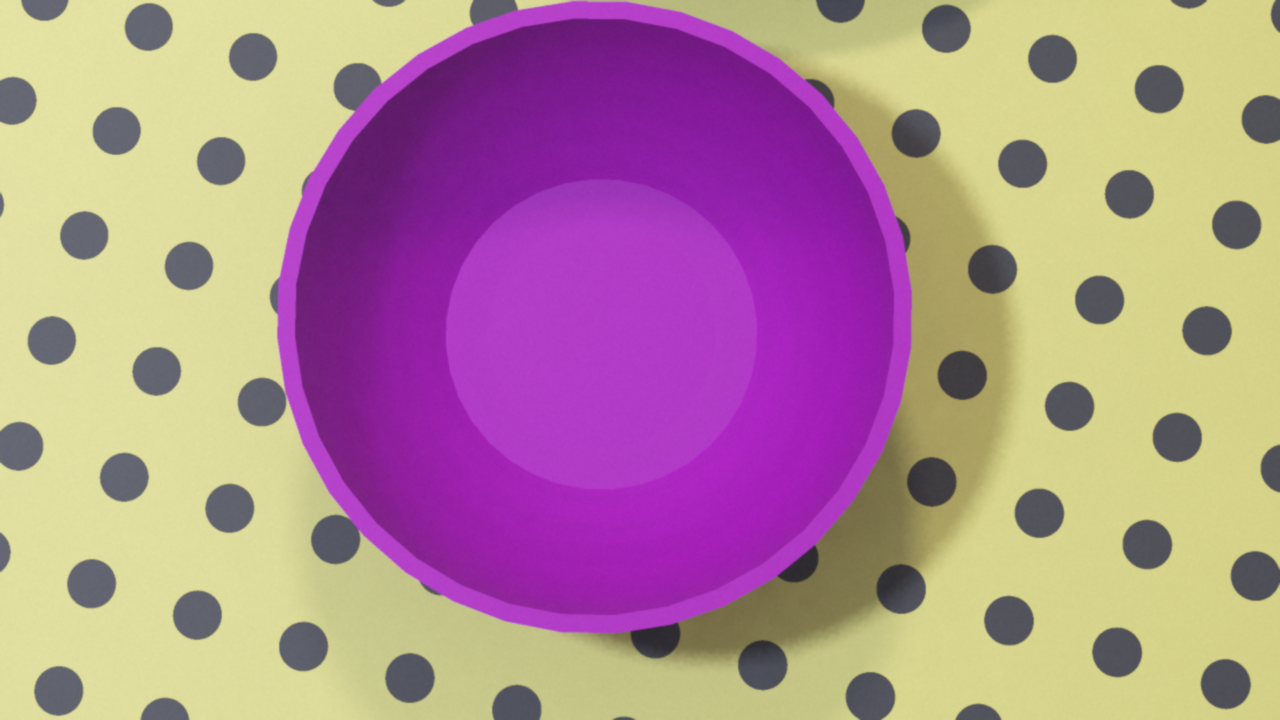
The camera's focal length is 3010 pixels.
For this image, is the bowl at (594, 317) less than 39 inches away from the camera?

Yes

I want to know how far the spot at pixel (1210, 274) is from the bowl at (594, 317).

~4.4 inches

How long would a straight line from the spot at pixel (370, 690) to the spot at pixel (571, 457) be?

~2.2 inches

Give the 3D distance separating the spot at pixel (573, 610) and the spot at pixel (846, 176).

~3.4 inches

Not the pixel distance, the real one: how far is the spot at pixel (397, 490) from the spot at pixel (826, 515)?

~2.9 inches

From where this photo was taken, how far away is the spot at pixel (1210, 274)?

~21.3 inches

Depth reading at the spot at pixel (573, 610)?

~19.8 inches

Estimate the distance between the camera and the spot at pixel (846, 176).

~20.1 inches

